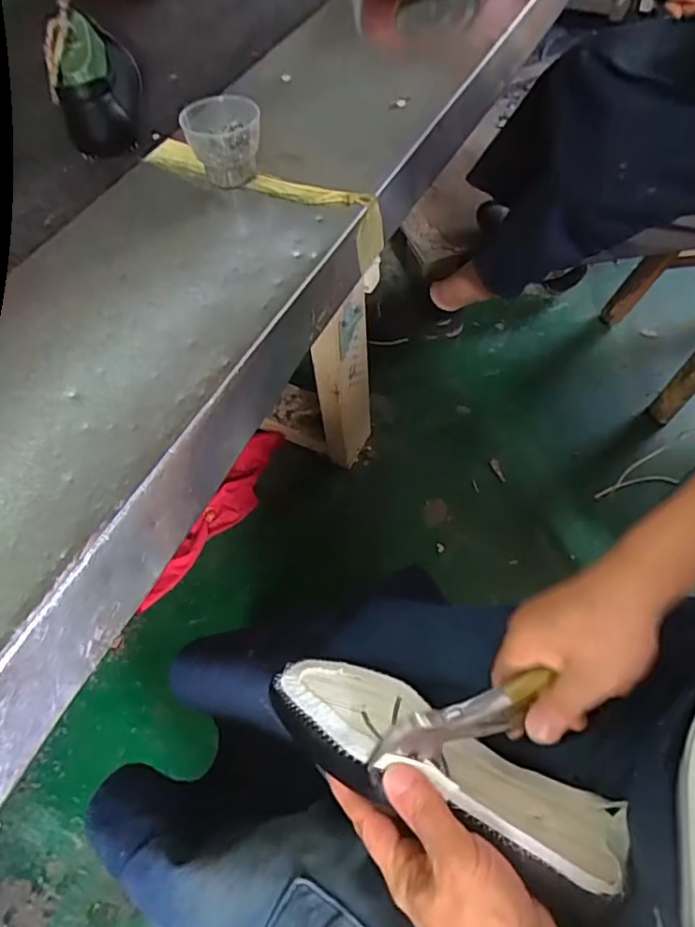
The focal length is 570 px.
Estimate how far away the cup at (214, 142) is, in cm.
47.9
